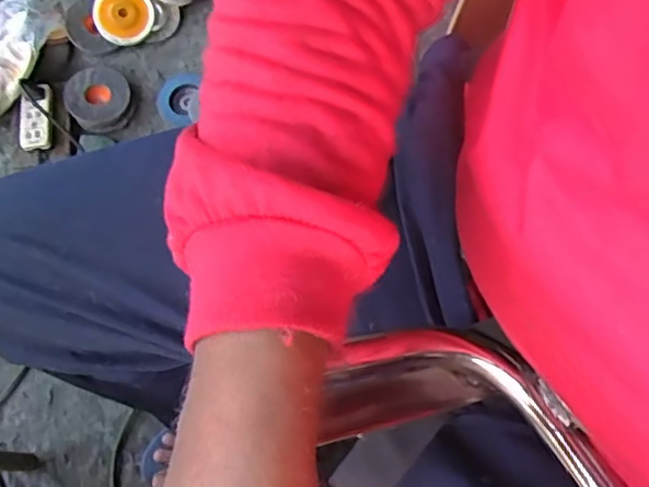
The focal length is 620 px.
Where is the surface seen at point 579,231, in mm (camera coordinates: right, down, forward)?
(87, -4, 208)

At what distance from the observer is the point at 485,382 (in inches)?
12.86

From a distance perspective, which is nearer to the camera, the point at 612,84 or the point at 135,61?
the point at 612,84

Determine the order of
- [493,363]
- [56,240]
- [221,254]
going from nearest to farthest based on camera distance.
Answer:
[221,254]
[493,363]
[56,240]

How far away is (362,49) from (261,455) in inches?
5.68

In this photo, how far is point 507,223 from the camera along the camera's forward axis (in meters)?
0.238

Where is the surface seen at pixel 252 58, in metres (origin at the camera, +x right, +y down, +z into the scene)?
(-0.026, -0.066, 0.223)

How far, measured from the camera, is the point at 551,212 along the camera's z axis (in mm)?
217

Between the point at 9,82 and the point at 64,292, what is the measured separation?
665 millimetres

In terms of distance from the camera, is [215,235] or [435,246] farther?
[435,246]

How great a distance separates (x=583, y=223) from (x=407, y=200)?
15.9 cm

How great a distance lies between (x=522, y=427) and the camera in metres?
0.322

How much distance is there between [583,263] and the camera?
0.693 feet

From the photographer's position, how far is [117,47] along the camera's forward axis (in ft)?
3.351

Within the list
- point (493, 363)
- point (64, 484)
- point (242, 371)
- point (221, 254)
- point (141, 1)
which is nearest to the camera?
point (242, 371)

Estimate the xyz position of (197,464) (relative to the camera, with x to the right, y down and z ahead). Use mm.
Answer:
(-35, 60, 170)

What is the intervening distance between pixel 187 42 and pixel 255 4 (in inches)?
34.24

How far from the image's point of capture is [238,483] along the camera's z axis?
161mm

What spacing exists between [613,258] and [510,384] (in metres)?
0.134

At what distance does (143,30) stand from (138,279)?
75.5 centimetres

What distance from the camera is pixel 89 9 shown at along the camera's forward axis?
1.019m

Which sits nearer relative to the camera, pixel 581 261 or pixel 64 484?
pixel 581 261

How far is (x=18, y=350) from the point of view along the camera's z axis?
1.428 ft
